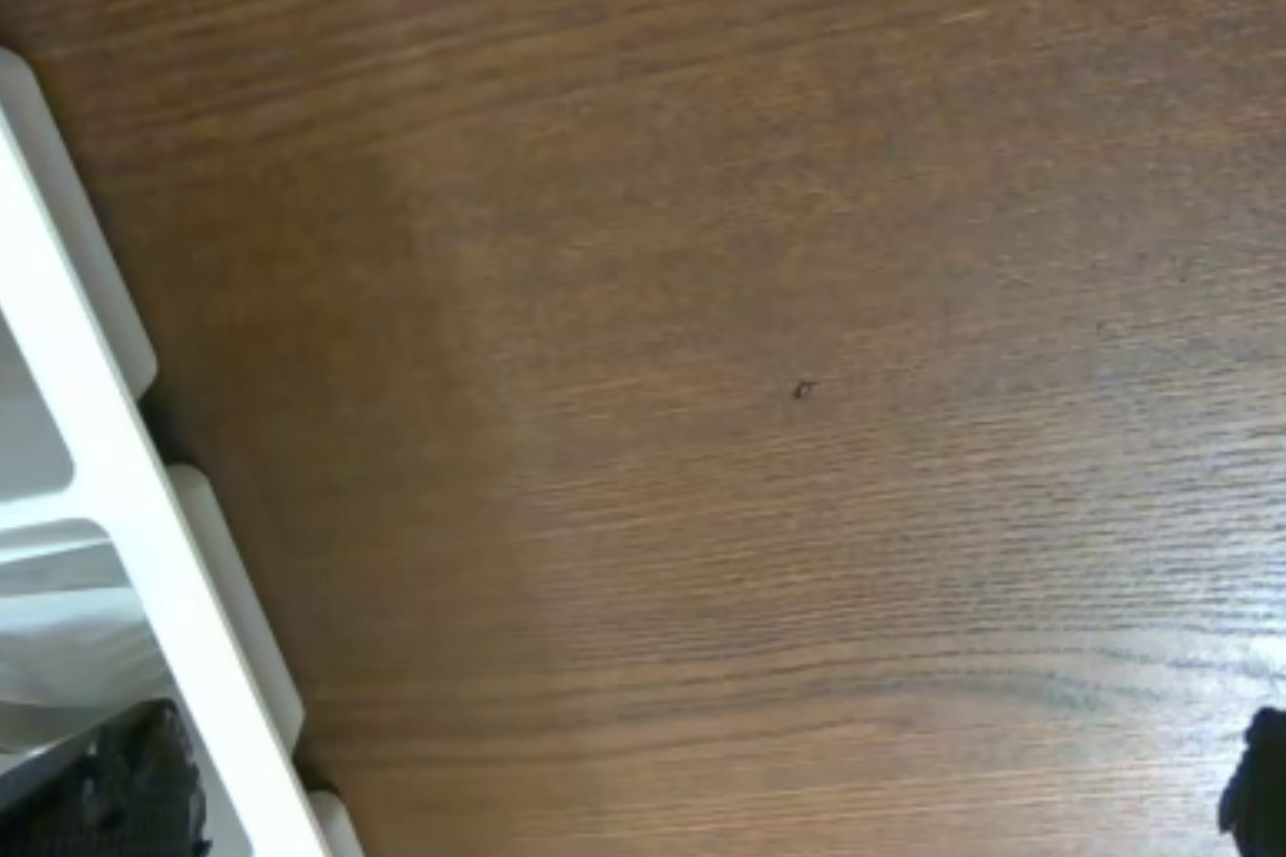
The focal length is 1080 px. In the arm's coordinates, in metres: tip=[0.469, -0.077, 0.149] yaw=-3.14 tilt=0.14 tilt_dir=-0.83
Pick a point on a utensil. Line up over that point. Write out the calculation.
Utensil: at (18, 729)
Where the gripper would land: (787, 298)
Error right in the image: about -0.210 m
Error up in the image: about -0.130 m
Image right, in the arm's axes = (cos(yaw), sin(yaw)) = (cos(-3.14), sin(-3.14)) = (-1.000, -0.002)
Image up, in the arm's axes = (-sin(yaw), cos(yaw)) = (0.002, -1.000)
Move = error right * image right + error up * image up = -0.210 * (-1.000, -0.002) + (-0.130) * (0.002, -1.000) = (0.210, 0.130) m
Goal = tip + move = (0.469, -0.077) + (0.210, 0.130) = (0.679, 0.053) m
Length of the move = sqrt(0.210^2 + 0.130^2) = 0.247 m
Lined up before moving (within 0.02 m)? 0.247 >= 0.02, so no
